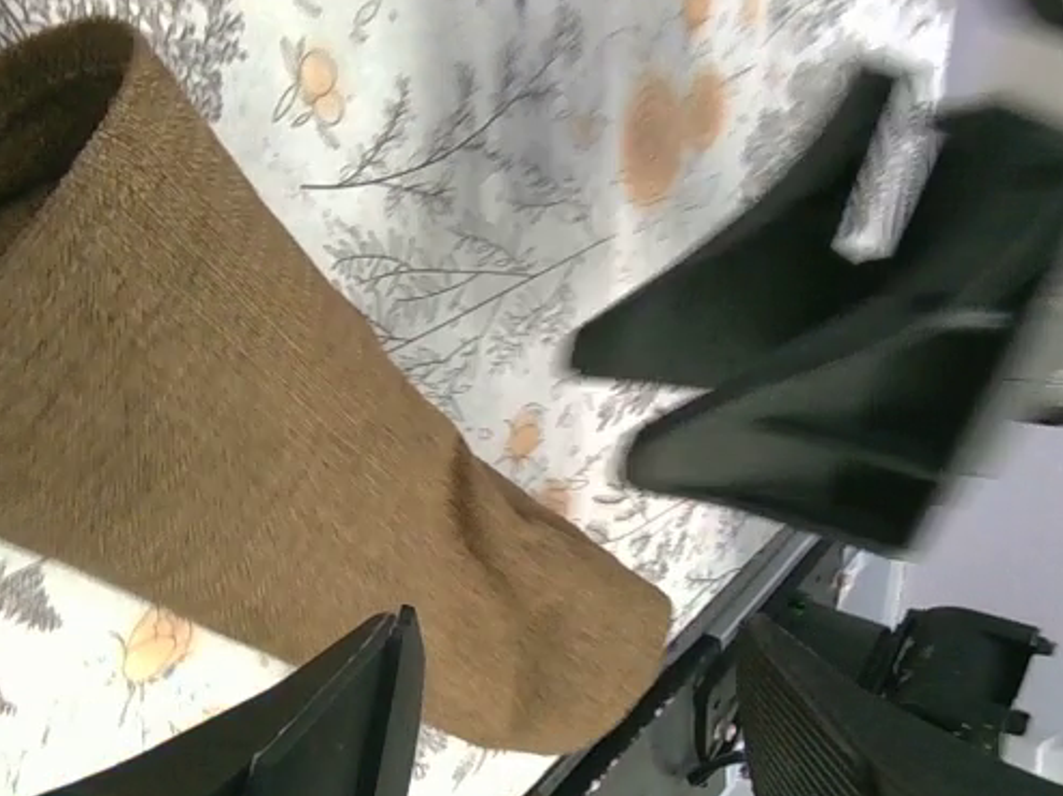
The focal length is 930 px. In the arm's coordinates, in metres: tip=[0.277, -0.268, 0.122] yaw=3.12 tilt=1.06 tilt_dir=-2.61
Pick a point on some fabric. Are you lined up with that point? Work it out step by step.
Fabric: pixel (463, 140)
Where the gripper would land if lowered vertically: (246, 511)
Offset right in the picture ≈ 0.104 m
Offset up in the picture ≈ 0.069 m
Picture right, in the arm's axes = (cos(yaw), sin(yaw)) = (cos(3.12), sin(3.12)) = (-1.000, 0.022)
Picture up, in the arm's axes = (-sin(yaw), cos(yaw)) = (-0.022, -1.000)
Move = offset right · picture right + offset up · picture up = 0.104 · (-1.000, 0.022) + 0.069 · (-0.022, -1.000) = (-0.106, -0.067) m
New position = tip + move = (0.277, -0.268) + (-0.106, -0.067) = (0.171, -0.335) m
Length of the move = √((-0.106)² + (-0.067)²) = 0.125 m
Lined up (within 0.02 m)? 0.125 ≥ 0.02, so no
